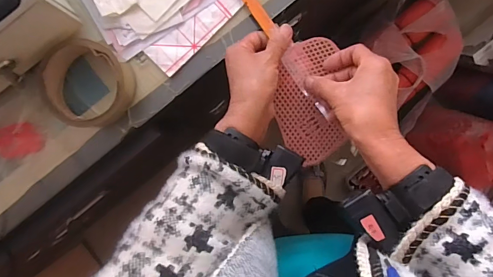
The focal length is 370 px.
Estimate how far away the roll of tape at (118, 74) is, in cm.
40.5
